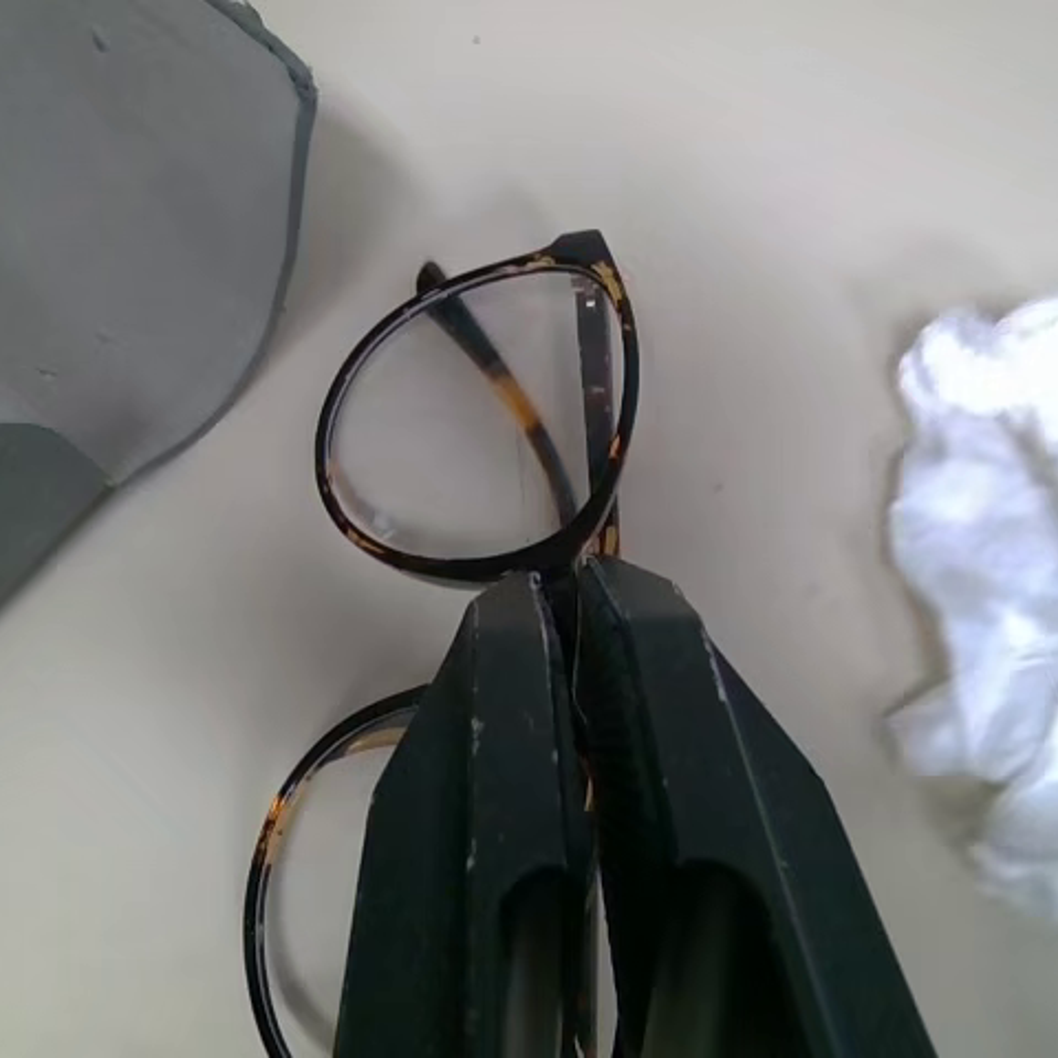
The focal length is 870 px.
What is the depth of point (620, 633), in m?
0.074
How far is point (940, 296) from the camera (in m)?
0.162
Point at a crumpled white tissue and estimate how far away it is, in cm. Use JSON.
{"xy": [1045, 571], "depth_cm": 14.2}
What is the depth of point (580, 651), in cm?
8.3
